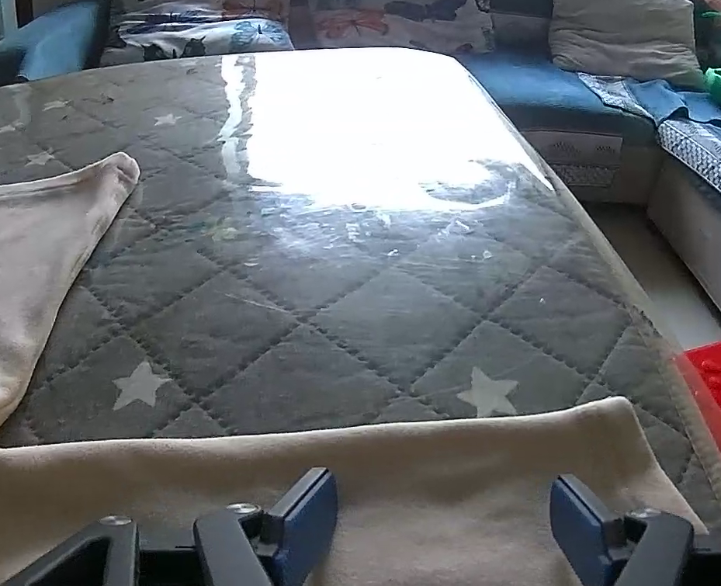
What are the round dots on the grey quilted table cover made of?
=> They're stars, not round dots.
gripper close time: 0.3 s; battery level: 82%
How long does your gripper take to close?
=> My gripper takes 0.3 s to close.
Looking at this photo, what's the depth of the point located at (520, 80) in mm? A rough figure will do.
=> That's 1579 mm.
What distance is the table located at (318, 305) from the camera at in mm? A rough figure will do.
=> Roughly 238 mm from the viewpoint.
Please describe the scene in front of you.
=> A table with a grey quilted, star-patterned cover under a clear, shiny layer fills most of the view, with beige fabric lying on it. Bright light reflects off the far part of the table. Behind it is blue seating with several cushions, and your gripper's jaws are at the bottom edge.
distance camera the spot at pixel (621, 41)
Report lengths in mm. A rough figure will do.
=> I'd estimate 1762 mm.
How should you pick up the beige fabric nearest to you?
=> Pinch a corner or edge of it gently between your jaws and lift slowly so it doesn't bunch up.
